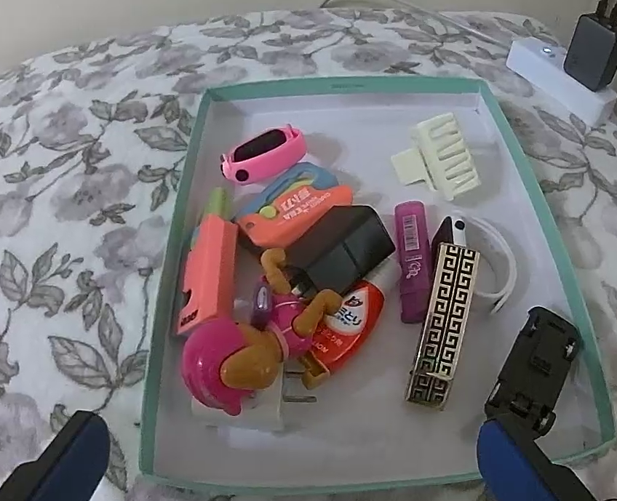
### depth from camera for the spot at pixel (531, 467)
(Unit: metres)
Estimated at 0.077 metres.

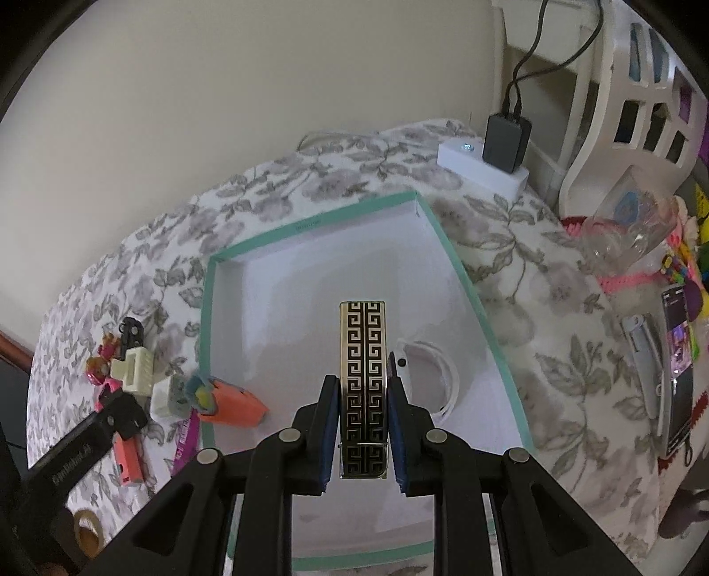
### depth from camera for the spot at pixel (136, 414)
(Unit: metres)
Estimated at 0.204 metres.

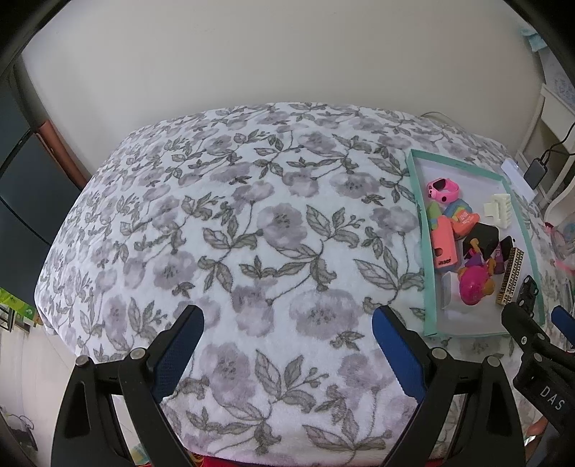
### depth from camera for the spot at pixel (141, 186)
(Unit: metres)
Estimated at 0.397 metres.

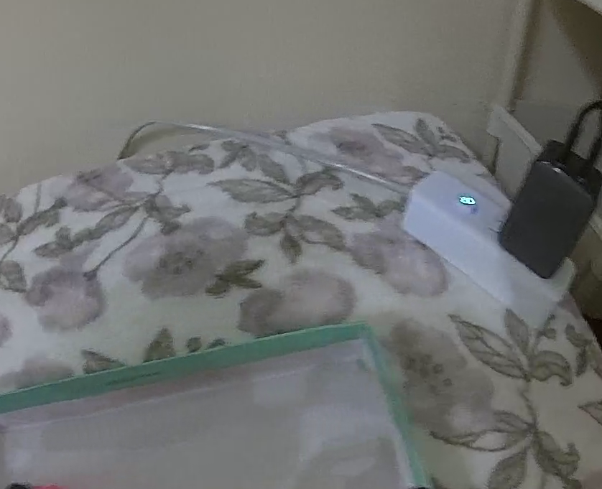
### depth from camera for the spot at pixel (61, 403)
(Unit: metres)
Estimated at 0.188 metres.

